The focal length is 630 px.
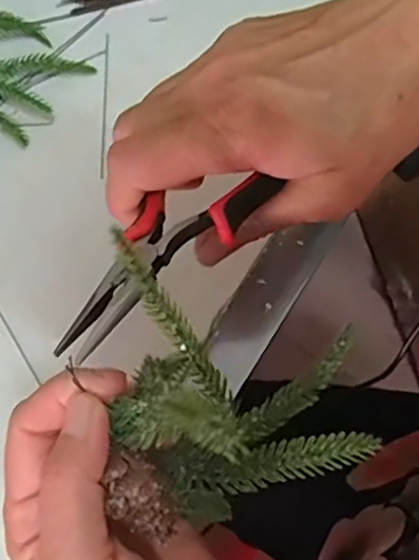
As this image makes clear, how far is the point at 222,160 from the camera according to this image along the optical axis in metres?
0.228

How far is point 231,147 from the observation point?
0.226m

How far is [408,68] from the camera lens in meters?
0.222

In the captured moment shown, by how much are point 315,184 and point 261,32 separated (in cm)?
6.4

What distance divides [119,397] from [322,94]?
12.6cm

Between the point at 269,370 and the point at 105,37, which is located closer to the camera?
the point at 105,37

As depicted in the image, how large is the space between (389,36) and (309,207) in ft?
0.211

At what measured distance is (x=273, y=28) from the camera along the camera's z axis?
0.242 meters

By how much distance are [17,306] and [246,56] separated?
0.617ft

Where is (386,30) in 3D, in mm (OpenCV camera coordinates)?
(61, -87, 224)

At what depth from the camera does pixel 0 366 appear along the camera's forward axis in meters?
0.335

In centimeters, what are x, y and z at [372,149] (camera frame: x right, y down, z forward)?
(5.7, -4.6, 22.6)

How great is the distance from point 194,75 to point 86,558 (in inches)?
6.87

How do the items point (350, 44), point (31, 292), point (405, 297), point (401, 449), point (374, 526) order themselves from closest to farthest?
1. point (350, 44)
2. point (31, 292)
3. point (374, 526)
4. point (401, 449)
5. point (405, 297)

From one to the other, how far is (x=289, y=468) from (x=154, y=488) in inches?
2.14

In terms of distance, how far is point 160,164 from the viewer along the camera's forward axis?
0.230 m

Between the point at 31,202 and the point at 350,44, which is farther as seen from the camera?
the point at 31,202

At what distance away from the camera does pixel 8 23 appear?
1.265 feet

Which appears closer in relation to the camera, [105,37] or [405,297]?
[105,37]

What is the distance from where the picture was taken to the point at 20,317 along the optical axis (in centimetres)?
34.1

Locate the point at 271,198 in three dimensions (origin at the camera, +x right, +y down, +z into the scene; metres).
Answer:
(0.023, -0.031, 0.239)

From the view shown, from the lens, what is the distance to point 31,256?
35.1 cm

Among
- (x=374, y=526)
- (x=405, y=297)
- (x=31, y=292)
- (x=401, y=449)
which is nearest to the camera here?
(x=31, y=292)
